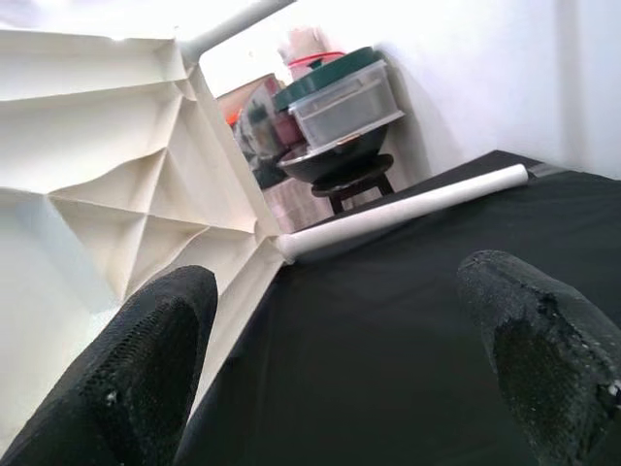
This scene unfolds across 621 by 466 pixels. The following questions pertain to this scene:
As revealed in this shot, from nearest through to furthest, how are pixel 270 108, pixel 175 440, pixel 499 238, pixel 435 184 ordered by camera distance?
pixel 175 440
pixel 499 238
pixel 435 184
pixel 270 108

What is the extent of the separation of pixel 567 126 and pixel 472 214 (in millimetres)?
198

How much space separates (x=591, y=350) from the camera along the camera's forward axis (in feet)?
0.198

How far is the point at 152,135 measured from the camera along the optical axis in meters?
0.428

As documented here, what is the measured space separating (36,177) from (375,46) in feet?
3.493

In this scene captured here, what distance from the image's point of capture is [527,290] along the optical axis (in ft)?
0.243

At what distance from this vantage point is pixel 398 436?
11.29 inches

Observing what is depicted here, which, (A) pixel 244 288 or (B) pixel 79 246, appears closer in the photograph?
(B) pixel 79 246

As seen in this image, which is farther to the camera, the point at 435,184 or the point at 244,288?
the point at 435,184

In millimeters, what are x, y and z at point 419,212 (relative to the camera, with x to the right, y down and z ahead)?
(168, -28, 602)

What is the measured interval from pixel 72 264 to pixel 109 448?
304 millimetres

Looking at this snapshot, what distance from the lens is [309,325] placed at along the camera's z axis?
1.542 ft

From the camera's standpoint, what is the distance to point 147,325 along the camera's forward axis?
2.73 inches

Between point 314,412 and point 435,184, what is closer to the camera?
point 314,412

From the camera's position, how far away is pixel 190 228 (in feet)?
1.460

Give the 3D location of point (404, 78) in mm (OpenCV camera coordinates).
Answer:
(254, -410, 1052)

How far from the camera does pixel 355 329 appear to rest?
16.88 inches

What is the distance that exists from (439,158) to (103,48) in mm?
888

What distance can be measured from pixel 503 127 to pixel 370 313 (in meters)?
0.515

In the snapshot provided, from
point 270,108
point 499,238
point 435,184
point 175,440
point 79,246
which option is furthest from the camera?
point 270,108

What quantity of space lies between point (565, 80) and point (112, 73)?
582 mm

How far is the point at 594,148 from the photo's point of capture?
21.66 inches

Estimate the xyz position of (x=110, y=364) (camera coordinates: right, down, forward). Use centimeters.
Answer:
(-3.1, 2.1, 6.2)
